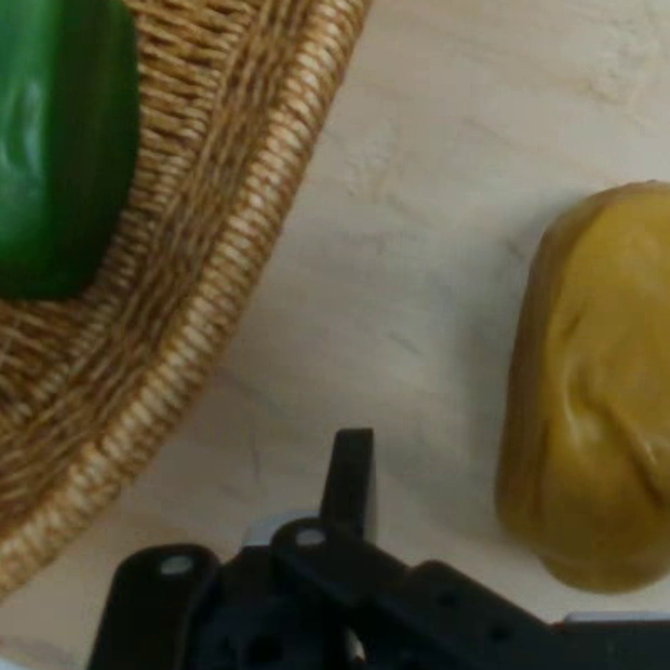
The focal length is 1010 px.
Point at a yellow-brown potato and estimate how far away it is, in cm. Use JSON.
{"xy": [632, 380], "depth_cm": 22.1}
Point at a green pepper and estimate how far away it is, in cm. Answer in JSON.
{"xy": [2, 113], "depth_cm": 21.4}
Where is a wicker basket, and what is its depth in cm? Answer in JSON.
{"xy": [247, 188], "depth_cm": 20.3}
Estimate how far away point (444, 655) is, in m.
0.106
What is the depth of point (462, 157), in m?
0.283
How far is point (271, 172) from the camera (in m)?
0.202
